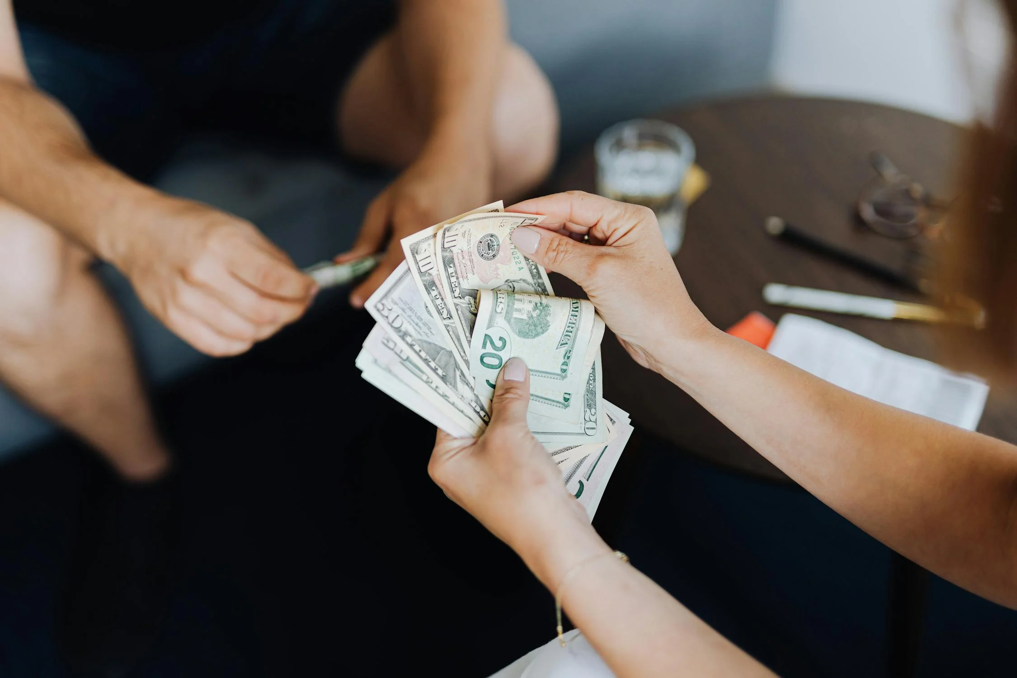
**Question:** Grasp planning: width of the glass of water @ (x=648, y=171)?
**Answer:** 3.2 inches

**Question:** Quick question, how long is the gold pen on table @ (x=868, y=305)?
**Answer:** 5.9 inches

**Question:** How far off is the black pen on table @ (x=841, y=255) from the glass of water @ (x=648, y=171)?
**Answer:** 6.3 inches

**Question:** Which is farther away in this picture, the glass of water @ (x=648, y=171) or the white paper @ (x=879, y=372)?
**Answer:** The glass of water

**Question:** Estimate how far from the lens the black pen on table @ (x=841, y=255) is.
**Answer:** 28.2 inches

